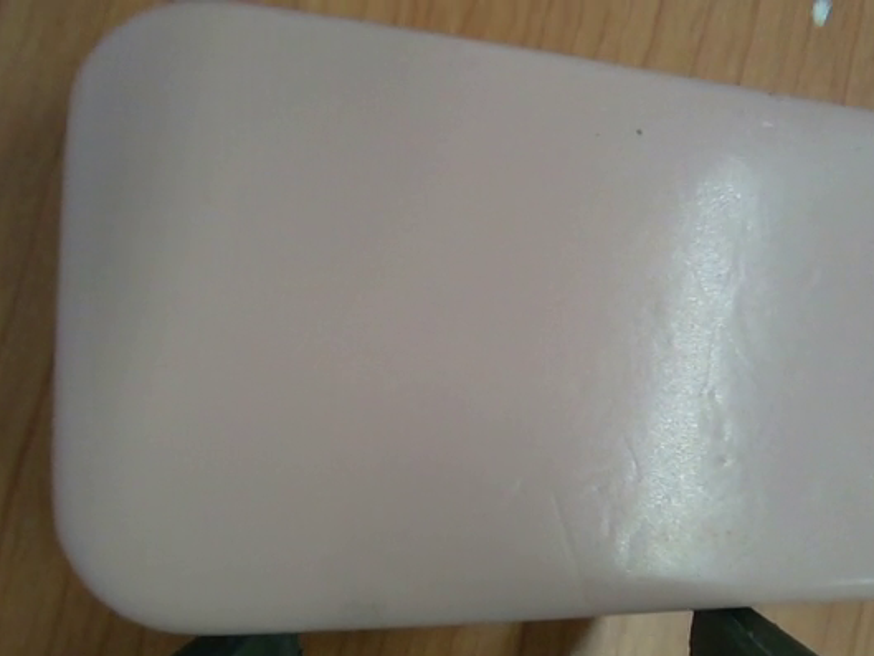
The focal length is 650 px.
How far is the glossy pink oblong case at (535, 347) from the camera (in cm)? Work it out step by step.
Real size ≈ 6.6 cm
Opposite edges: (535, 53), (535, 618)
Size in pixels = 618 - 53 = 565 px
Distance from the camera = focal length * real size / size in pixels = 650 * 6.6 / 565 = 7.6 cm
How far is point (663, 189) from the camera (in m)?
0.079
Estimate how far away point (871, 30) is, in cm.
12.6
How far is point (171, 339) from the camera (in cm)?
6.6
